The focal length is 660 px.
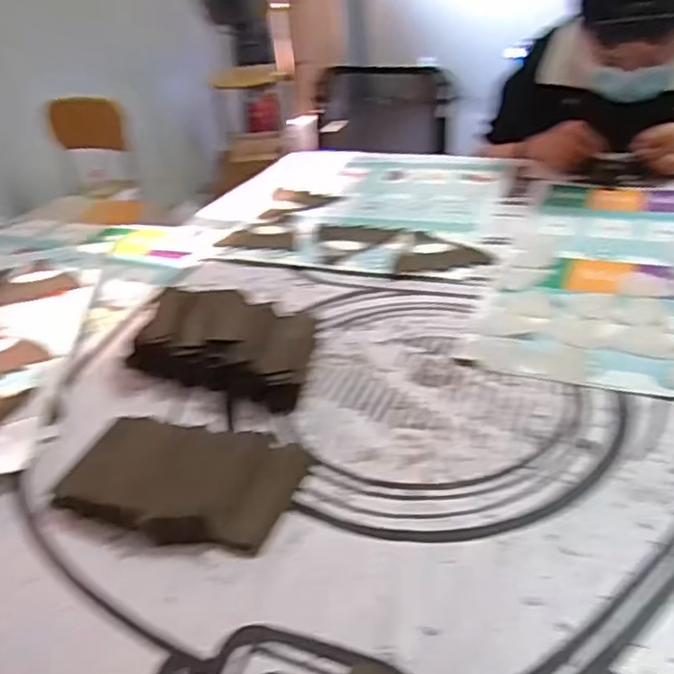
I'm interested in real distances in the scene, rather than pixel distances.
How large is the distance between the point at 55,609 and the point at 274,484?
0.176 metres

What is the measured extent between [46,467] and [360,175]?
73.3 centimetres

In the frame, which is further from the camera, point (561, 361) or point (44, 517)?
point (561, 361)

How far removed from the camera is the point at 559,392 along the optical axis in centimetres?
59.5

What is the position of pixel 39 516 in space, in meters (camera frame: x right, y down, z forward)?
(-0.243, 0.147, 0.537)

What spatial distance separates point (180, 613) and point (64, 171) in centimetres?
202.9

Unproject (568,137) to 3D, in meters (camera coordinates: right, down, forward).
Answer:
(0.357, -0.308, 1.014)

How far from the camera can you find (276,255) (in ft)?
2.903

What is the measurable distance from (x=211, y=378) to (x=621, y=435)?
38.0 cm

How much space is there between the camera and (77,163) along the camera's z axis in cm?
216.3

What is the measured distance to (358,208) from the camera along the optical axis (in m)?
1.005

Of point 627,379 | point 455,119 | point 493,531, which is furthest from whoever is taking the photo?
point 455,119

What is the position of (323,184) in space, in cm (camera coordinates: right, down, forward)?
(-2.4, -25.8, 111.1)

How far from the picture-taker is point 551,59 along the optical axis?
110.8 centimetres

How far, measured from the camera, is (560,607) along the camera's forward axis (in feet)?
1.363

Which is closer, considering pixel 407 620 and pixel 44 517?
pixel 407 620

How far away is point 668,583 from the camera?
422 mm

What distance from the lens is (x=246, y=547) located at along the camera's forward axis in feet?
1.574

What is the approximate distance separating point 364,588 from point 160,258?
0.621 metres

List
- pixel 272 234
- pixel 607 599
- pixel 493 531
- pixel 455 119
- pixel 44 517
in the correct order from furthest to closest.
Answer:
pixel 455 119
pixel 272 234
pixel 44 517
pixel 493 531
pixel 607 599

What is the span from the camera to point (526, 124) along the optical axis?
117.8cm

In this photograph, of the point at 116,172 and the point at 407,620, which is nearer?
the point at 407,620

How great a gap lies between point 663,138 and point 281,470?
775mm
